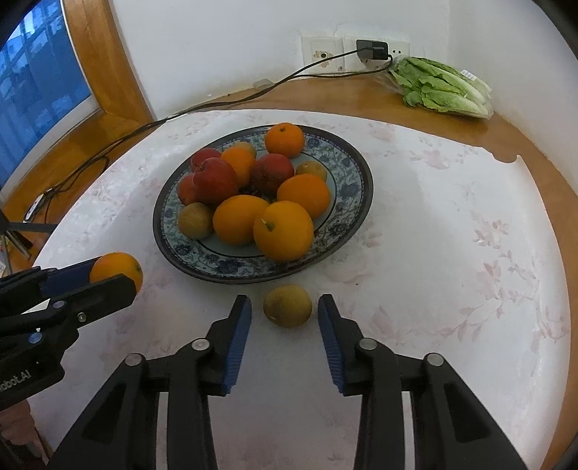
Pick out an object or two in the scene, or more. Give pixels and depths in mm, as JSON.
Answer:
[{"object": "plate", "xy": [354, 200], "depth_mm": 156}, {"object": "brown fruit", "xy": [287, 306], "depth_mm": 111}]

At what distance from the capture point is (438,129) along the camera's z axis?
0.810ft

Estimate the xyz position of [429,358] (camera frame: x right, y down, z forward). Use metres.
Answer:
(0.052, 0.044, 0.064)

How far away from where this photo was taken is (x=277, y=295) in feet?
0.376

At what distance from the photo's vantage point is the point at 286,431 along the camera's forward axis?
0.285ft

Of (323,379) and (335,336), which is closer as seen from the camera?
(335,336)

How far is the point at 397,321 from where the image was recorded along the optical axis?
0.379 feet

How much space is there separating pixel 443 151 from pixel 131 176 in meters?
0.385

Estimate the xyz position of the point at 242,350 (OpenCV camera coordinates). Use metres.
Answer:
(-0.020, 0.049, 0.087)

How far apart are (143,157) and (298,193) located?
27.2cm

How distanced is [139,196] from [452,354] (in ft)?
1.018

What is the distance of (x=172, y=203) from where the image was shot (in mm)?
181

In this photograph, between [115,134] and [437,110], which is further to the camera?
[115,134]

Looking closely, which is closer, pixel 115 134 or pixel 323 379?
pixel 323 379

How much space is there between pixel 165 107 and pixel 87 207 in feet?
0.894

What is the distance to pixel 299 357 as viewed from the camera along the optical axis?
112 millimetres

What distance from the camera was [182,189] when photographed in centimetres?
16.2

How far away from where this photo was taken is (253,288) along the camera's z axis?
0.139 meters
